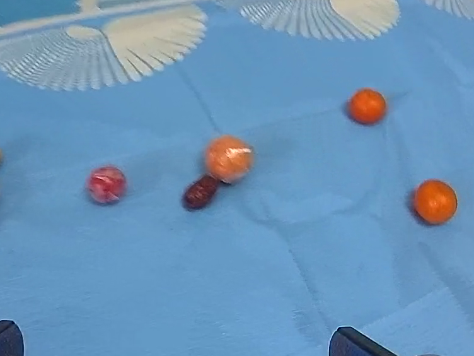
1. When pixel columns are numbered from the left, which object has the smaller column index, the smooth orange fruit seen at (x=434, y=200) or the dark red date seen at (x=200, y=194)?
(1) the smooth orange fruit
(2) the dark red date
2
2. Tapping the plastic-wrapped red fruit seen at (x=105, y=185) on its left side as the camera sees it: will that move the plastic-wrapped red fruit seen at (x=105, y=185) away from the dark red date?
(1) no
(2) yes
1
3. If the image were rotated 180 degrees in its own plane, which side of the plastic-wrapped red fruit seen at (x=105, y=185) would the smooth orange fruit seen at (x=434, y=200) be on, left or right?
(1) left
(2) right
1
